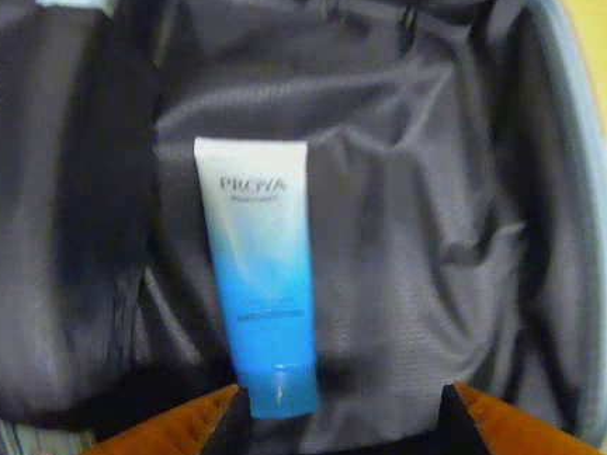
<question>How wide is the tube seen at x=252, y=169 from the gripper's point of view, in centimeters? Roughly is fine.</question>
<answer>Probably around 4 cm.</answer>
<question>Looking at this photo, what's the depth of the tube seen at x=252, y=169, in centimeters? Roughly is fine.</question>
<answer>18 cm or so.</answer>
